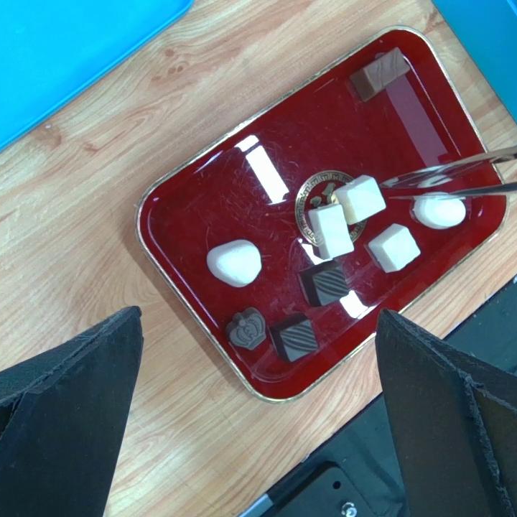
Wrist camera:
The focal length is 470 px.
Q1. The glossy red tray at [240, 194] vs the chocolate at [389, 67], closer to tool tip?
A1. The glossy red tray

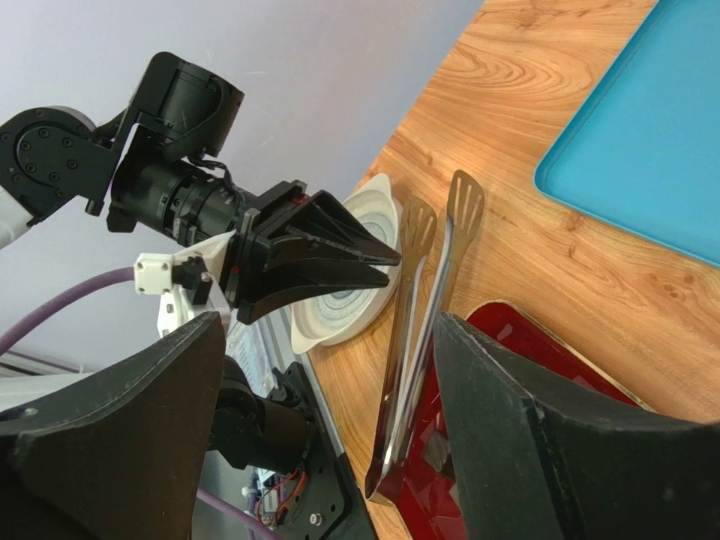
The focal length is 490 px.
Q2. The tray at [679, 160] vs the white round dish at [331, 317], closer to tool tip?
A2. The tray

